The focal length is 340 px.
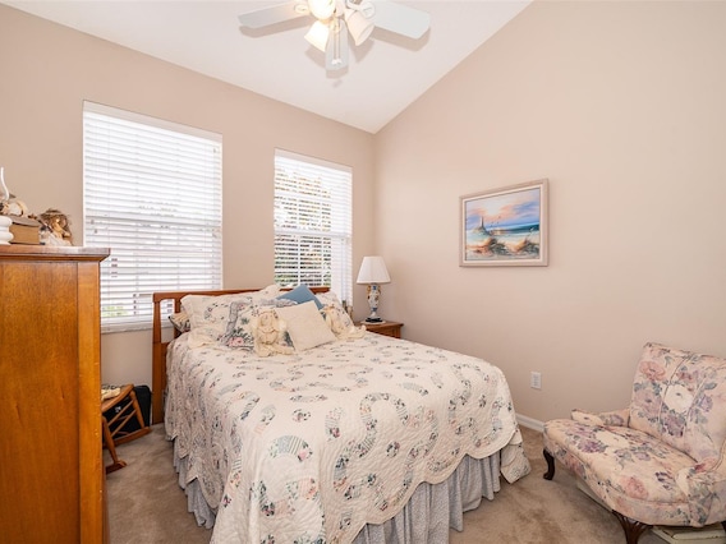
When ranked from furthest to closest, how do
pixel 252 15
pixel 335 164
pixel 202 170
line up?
pixel 335 164 → pixel 202 170 → pixel 252 15

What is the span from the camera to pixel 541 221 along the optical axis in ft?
8.37

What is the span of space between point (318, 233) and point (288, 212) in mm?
403

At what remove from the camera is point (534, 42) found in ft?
8.52

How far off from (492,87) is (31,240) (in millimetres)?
3164

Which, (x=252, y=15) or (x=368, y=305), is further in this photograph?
(x=368, y=305)

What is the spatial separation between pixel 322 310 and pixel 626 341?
2.08 meters

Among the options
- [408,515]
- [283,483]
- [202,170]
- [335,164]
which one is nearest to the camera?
[283,483]

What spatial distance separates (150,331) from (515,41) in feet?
12.1

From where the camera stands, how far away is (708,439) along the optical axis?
4.91ft

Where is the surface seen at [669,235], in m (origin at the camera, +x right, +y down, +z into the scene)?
(1.83, -0.22, 2.01)

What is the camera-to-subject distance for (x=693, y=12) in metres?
1.91

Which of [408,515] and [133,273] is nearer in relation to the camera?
[408,515]

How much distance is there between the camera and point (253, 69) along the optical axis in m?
2.88

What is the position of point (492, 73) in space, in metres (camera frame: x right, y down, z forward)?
(1.10, -1.69, 2.87)

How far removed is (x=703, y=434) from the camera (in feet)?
4.99

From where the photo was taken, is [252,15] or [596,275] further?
[596,275]

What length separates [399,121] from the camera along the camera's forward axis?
12.3 feet

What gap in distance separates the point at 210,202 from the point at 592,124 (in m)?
2.98

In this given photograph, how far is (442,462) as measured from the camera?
61.8 inches

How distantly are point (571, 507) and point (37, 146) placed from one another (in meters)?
3.86

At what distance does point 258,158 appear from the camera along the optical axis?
10.4 feet

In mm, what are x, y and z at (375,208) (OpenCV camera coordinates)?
(148, -766, 4096)
